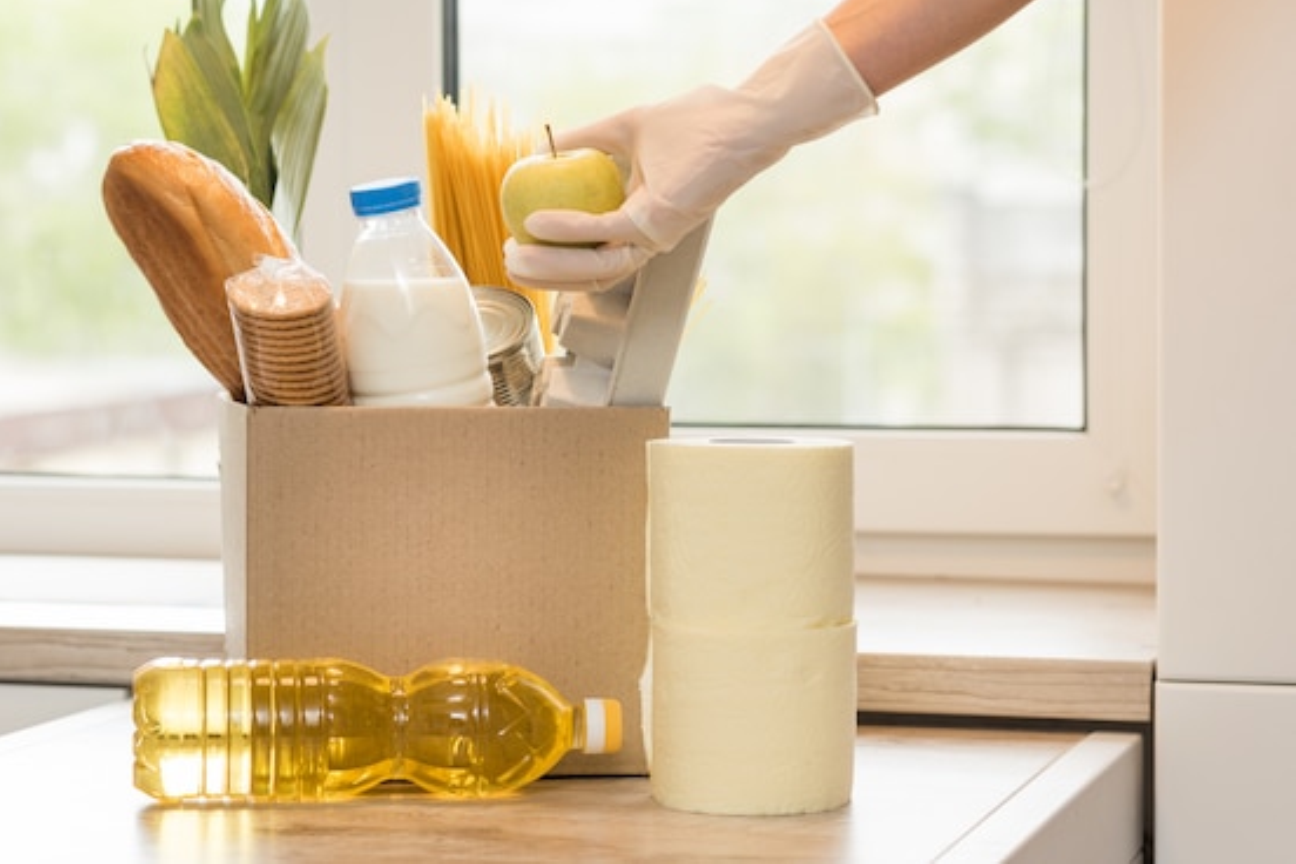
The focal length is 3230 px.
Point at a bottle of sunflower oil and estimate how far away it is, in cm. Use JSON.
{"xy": [353, 726], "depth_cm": 175.9}
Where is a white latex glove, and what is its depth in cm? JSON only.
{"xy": [689, 163], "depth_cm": 181.2}
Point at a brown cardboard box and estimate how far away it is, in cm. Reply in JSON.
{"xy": [447, 541], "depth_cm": 181.6}
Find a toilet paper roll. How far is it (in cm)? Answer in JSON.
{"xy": [750, 531], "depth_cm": 171.3}
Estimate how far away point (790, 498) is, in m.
1.714
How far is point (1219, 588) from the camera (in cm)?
193.4
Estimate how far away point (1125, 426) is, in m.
2.498
